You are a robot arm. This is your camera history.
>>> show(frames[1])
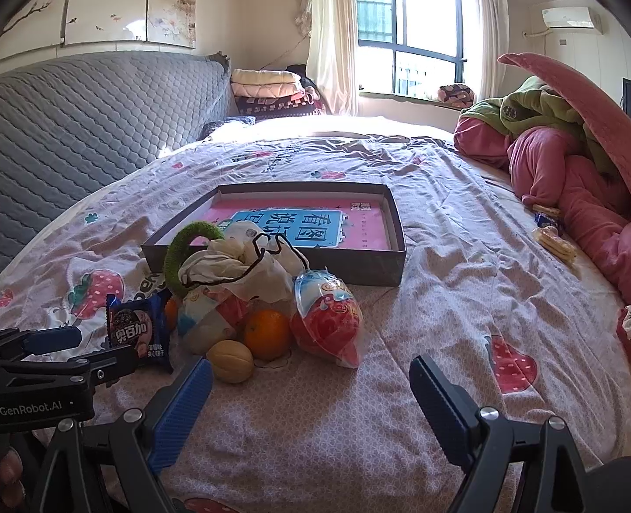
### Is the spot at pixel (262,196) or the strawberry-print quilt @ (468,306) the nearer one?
The strawberry-print quilt @ (468,306).

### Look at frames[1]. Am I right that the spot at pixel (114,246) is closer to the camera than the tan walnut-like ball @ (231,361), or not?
No.

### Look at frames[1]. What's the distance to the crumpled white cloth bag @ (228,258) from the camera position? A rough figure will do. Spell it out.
Nineteen centimetres.

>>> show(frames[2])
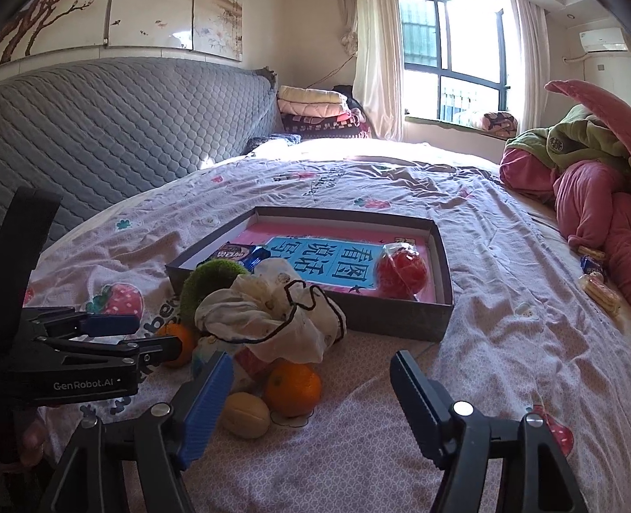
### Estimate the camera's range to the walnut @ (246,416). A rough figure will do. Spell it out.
Fourteen centimetres.

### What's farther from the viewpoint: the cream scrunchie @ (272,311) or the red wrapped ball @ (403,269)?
The red wrapped ball.

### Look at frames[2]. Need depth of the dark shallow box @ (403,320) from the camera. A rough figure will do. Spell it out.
Twenty-one centimetres.

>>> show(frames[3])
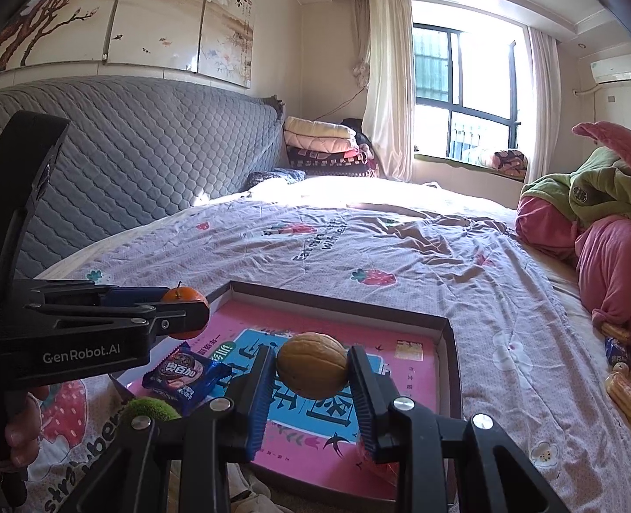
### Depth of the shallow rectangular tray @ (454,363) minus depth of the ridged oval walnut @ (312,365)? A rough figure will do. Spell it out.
Twelve centimetres.

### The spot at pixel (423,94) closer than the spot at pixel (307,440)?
No.

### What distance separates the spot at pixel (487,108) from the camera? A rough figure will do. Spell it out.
Two hundred fifty-eight centimetres.

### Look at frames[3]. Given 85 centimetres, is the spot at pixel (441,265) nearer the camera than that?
Yes.

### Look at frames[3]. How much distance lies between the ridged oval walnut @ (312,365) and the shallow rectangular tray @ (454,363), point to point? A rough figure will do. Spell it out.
Nineteen centimetres.

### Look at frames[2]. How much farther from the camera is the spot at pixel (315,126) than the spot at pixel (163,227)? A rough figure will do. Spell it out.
One hundred forty-four centimetres.

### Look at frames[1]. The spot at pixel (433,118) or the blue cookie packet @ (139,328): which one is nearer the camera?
The blue cookie packet @ (139,328).

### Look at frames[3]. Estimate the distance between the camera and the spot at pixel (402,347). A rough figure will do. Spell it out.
Twenty-eight centimetres.

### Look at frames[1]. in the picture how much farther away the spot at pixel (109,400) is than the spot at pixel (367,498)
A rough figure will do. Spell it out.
Four centimetres.

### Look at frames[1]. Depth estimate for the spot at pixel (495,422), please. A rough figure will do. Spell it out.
Five centimetres.

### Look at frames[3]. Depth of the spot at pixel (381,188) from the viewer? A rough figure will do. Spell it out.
One hundred twenty-three centimetres.

